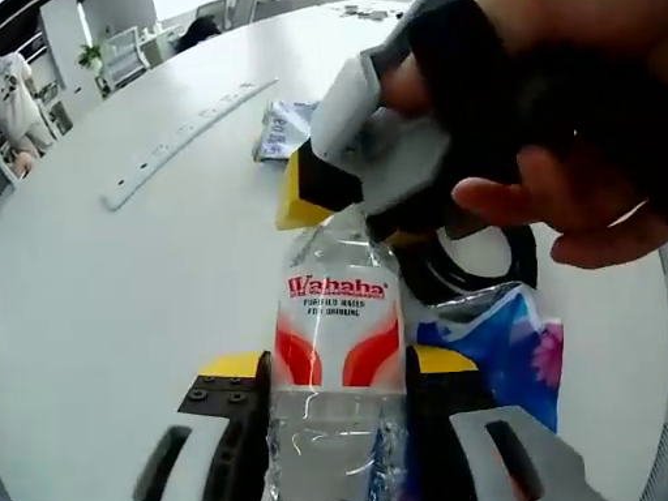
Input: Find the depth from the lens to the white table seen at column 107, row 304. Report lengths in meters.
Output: Approximately 0.157 m.
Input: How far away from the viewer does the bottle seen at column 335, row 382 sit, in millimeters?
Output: 77 mm, roughly.
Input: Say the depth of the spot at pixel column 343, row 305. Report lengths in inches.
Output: About 3.6 in from the camera.
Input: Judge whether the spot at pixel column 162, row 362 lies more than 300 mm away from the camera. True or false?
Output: False.
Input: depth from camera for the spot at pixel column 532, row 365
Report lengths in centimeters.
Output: Roughly 10.1 cm.
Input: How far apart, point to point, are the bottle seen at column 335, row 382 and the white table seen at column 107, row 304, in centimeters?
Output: Around 19.3 cm, point to point.
